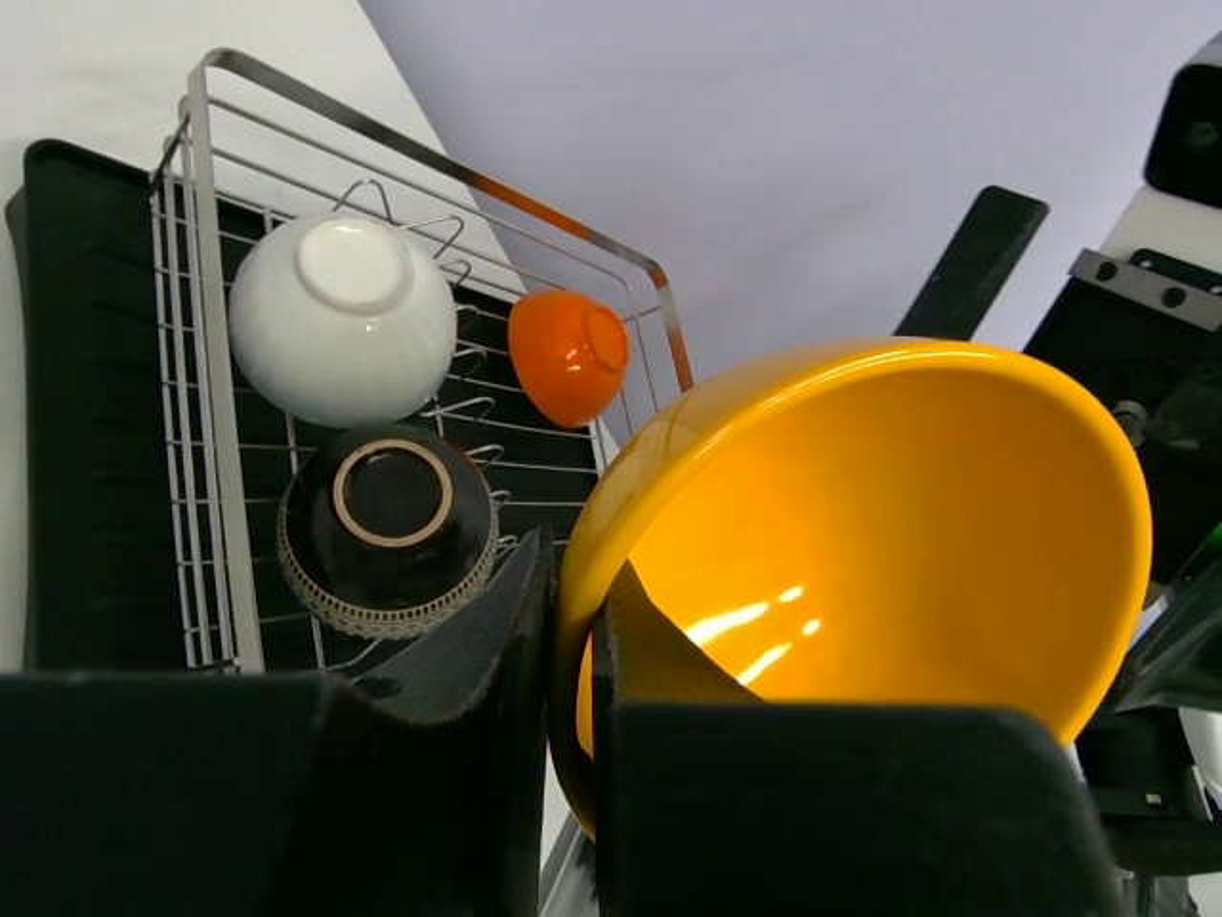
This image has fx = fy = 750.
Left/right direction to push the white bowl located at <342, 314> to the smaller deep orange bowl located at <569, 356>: right.
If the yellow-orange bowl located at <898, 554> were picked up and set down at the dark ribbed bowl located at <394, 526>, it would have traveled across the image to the left.
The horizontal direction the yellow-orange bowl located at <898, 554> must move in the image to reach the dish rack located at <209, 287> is left.
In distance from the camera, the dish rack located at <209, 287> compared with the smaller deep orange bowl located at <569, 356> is closer.
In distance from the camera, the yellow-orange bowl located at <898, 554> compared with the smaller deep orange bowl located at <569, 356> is closer.
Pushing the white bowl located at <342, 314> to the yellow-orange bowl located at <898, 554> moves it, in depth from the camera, closer
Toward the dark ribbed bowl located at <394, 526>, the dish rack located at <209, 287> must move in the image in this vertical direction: down.
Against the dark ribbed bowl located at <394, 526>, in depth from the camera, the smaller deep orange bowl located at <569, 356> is farther.
